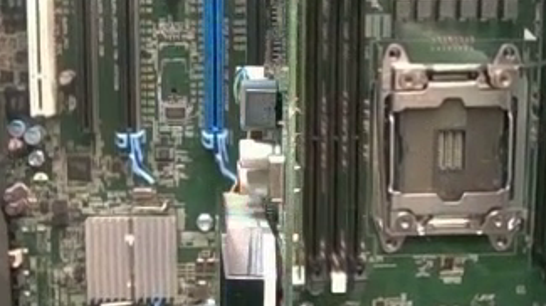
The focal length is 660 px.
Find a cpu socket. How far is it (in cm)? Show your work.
Pixel: (451, 121)
Opposite edges: (451, 64), (451, 234)
Apparent size = 234 - 64 = 170 px
Actual size ≈ 8.3 cm
Distance from the camera = focal length * actual size / apparent size = 660 * 8.3 / 170 = 32.2 cm
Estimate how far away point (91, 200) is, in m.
0.326
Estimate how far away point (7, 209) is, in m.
0.315
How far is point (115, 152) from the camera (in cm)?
32.4
